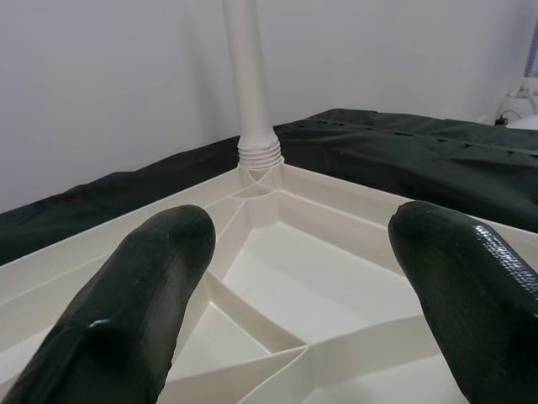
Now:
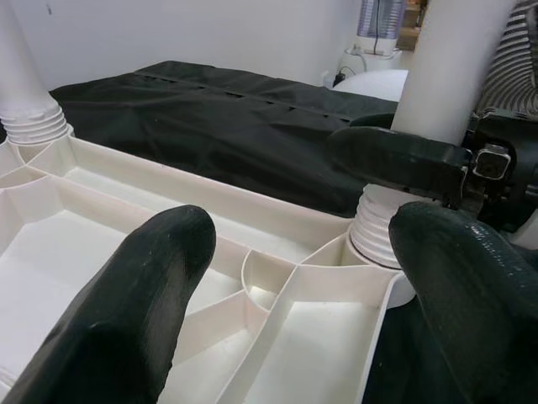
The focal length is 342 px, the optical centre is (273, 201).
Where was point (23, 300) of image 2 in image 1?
[263, 281]
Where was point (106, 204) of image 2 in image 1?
[316, 217]
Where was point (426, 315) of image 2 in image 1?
on the gripper
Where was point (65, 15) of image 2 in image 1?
[267, 76]
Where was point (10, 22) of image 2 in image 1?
[257, 80]
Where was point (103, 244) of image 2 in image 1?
[315, 248]
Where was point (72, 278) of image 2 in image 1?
[296, 270]
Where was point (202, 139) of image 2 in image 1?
[385, 170]
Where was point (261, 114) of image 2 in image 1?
[438, 150]
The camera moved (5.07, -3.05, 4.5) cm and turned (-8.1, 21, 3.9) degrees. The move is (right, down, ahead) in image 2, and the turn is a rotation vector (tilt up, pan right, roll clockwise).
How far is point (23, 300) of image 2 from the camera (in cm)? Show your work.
Match in image 1: (263, 281)
Lens distortion: small
Without the rotation = (263, 281) rotated by (8.1, -21, -3.9) degrees = (136, 240)
Disparity in x = 136 − 23 = 113 px
Pixels from centre = 136 − 273 = -137 px
Depth = (focal length × move right − pixels from centre × move ahead) / disparity = (342 × 5.07 − (-137) × 4.5) / 113 = (1733.94 − (-616.5)) / 113 = 2350.44 / 113 = 20.8 cm
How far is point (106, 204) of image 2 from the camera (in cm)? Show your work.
Match in image 1: (316, 217)
Lens distortion: small
Without the rotation = (316, 217) rotated by (8.1, -21, -3.9) degrees = (188, 169)
Disparity in x = 188 − 106 = 82 px
Pixels from centre = 188 − 273 = -85 px
Depth = (focal length × move right − pixels from centre × move ahead) / disparity = (342 × 5.07 − (-85) × 4.5) / 82 = (1733.94 − (-382.5)) / 82 = 2116.44 / 82 = 25.8 cm
